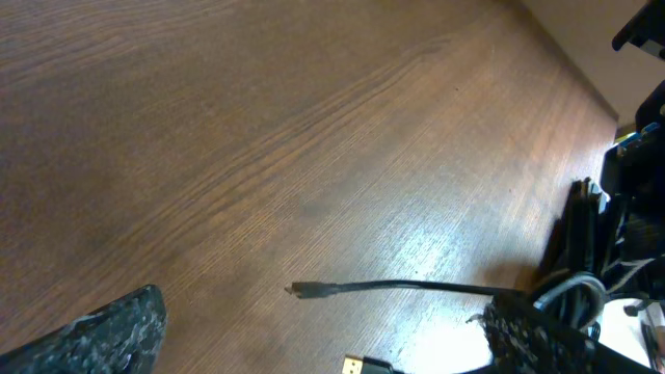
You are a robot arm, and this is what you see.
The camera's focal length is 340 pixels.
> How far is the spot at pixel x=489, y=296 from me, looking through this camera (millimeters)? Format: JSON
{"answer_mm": 381}
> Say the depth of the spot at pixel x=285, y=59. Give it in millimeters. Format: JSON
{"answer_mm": 371}
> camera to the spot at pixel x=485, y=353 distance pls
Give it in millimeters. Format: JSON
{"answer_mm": 350}
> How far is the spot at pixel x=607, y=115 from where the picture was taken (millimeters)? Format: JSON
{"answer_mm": 750}
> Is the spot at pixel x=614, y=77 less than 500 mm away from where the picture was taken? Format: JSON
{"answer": false}
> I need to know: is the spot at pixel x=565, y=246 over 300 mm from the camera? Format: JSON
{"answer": true}
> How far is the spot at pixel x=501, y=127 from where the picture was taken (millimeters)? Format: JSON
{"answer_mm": 525}
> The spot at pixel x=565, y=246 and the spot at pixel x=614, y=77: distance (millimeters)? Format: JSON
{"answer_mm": 511}
